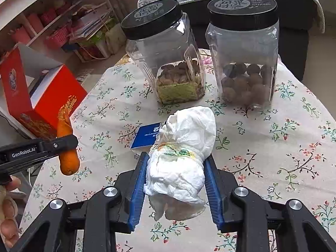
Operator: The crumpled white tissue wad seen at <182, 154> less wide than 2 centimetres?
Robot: nope
